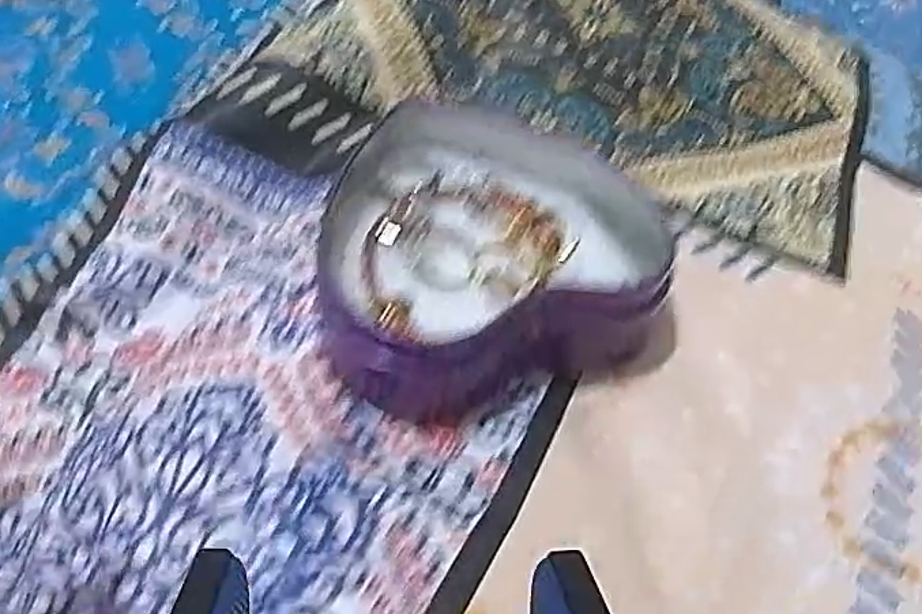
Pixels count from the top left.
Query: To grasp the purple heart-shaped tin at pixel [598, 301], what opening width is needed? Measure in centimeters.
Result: It measures about 9.6 cm.
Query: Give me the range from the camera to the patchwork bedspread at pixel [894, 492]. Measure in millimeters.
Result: 205 mm, roughly.
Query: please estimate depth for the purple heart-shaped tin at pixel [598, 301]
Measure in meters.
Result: Depth: 0.213 m.
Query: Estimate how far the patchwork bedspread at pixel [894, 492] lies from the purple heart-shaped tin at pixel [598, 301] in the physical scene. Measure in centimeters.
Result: The distance is about 10.4 cm.
